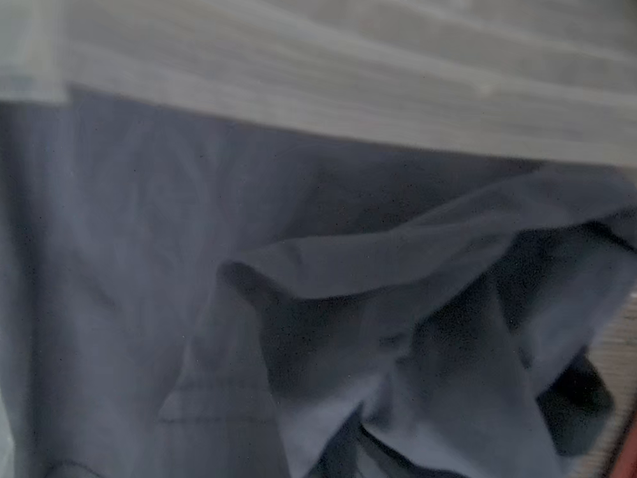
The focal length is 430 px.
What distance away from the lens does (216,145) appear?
130 mm

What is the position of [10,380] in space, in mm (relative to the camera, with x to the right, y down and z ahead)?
(-102, 44, 137)

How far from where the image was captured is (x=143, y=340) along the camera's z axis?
138 mm

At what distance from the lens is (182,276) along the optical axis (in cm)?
13.4

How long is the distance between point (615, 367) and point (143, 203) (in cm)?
17.2

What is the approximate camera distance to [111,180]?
13.3 centimetres

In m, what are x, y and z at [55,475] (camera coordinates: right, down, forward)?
(-0.096, 0.081, 0.149)

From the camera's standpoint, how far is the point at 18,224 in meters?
0.135

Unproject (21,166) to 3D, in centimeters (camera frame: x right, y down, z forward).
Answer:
(-9.4, -2.1, 13.4)

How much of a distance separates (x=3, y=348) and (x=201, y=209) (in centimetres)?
7.9

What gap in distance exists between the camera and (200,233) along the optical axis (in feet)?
0.432

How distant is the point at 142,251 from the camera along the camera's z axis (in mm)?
134

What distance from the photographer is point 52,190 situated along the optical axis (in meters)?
0.134

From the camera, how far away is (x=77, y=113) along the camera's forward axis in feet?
0.434
